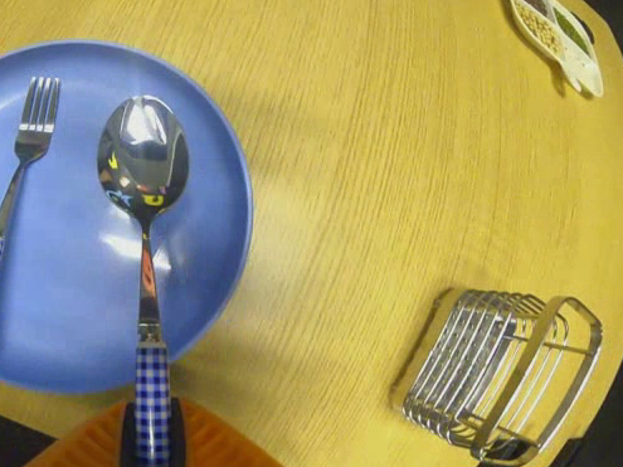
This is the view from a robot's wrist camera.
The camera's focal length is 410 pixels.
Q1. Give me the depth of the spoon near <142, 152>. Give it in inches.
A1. 6.6 in

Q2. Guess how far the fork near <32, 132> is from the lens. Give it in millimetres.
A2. 182 mm

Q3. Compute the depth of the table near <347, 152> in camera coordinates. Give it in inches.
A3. 10.0 in

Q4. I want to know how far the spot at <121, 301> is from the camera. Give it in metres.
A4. 0.197 m

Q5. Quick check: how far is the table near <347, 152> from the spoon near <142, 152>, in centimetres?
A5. 13.2 cm

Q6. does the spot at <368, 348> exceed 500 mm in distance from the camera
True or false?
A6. false

